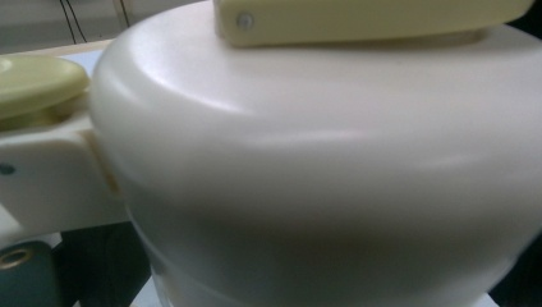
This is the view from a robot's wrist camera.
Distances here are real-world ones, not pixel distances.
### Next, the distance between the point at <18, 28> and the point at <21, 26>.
About 0.5 inches

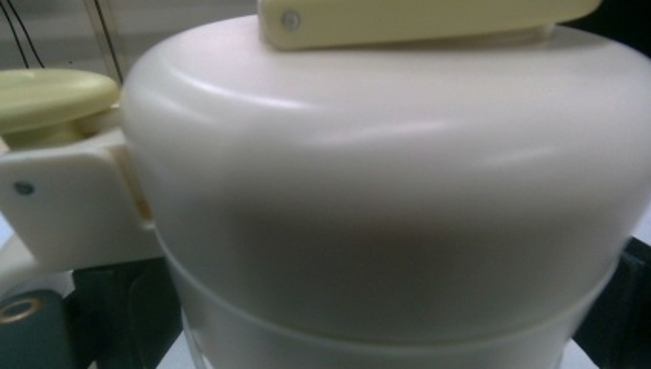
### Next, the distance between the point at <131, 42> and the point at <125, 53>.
About 1.7 inches

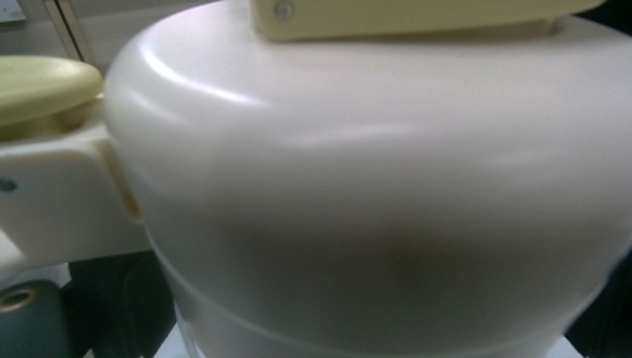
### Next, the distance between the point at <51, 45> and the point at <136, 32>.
About 10.3 inches

